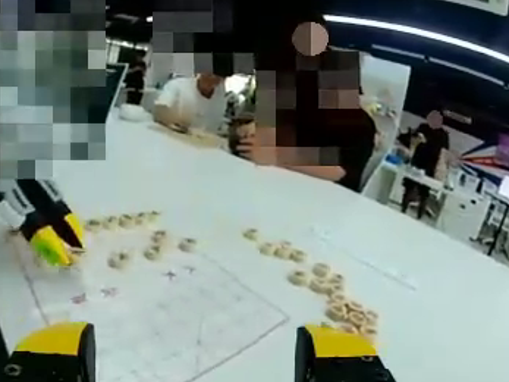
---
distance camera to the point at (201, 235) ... 19.8 inches
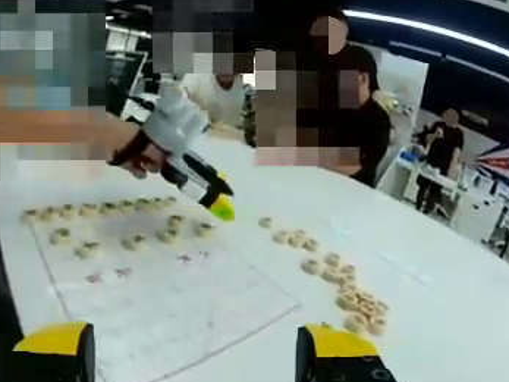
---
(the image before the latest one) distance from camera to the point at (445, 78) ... 175.7 inches
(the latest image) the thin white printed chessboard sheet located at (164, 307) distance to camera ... 11.4 inches
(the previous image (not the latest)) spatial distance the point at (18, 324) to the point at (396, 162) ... 154.3 inches
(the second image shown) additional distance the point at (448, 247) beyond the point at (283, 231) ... 8.0 inches
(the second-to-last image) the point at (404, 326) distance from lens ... 15.4 inches
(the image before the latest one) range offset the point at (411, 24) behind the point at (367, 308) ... 113.2 inches
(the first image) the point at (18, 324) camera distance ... 8.0 inches
